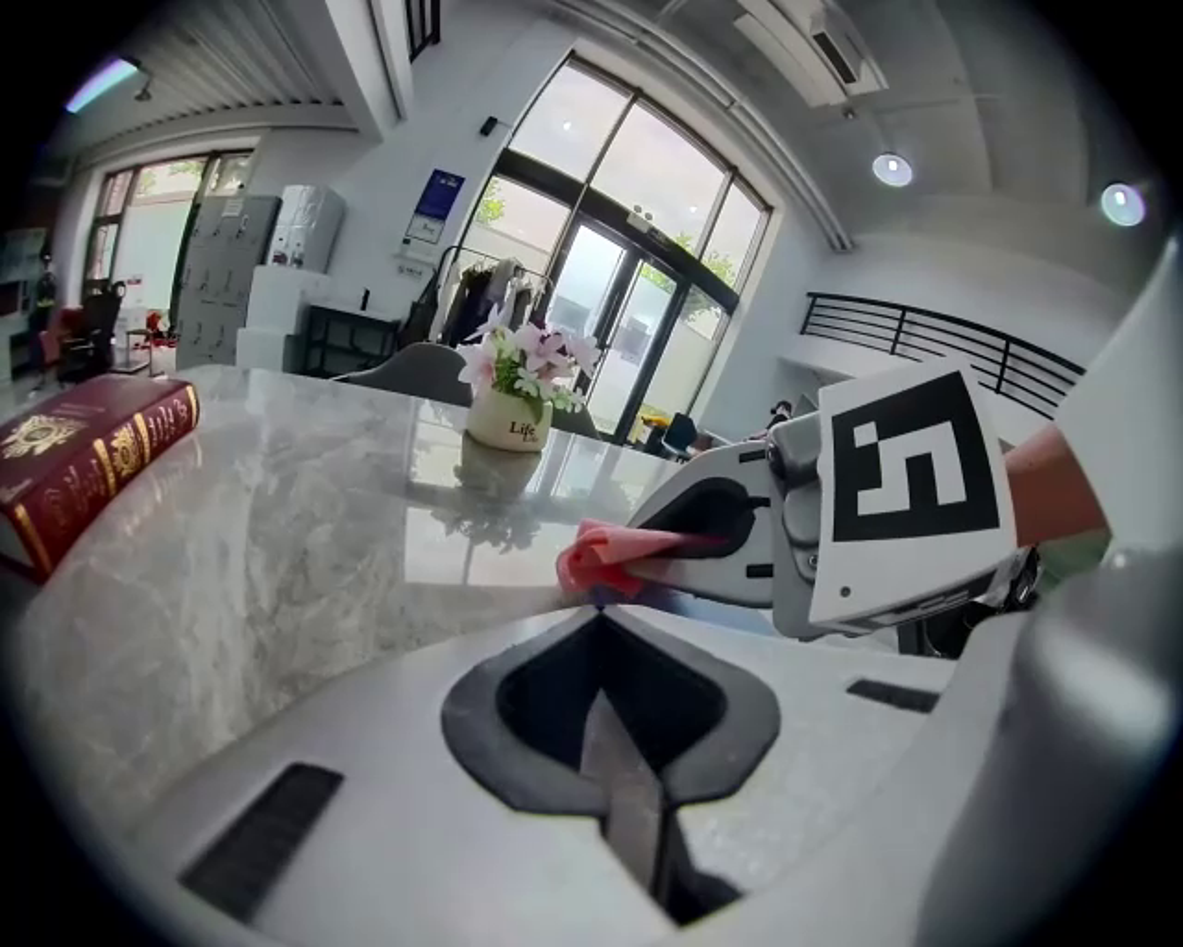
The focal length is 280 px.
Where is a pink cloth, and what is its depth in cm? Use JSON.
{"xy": [601, 550], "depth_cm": 14.2}
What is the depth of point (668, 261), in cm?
291.2
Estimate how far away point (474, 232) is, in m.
2.12
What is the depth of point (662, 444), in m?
3.20
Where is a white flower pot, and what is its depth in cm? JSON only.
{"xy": [503, 422], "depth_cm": 37.1}
